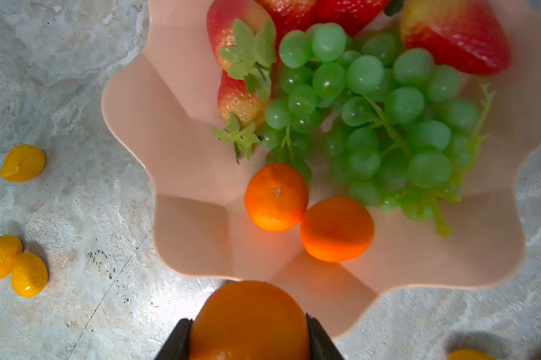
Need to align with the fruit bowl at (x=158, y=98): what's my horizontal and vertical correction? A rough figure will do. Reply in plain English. Shift 6 centimeters to the left and 6 centimeters up.
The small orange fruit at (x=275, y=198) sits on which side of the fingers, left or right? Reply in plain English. The answer is right.
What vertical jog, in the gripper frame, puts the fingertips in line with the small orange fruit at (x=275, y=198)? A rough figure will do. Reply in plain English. Approximately 1 centimeter up.
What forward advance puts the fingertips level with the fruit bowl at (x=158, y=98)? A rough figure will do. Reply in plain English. I'd say 12 centimeters.
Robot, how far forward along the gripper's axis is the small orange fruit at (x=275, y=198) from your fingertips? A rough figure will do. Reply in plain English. Still 7 centimeters.
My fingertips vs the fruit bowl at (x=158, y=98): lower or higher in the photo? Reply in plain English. The fingertips are lower in the photo.
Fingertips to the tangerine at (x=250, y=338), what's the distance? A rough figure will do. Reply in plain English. Estimated at 2 centimeters.
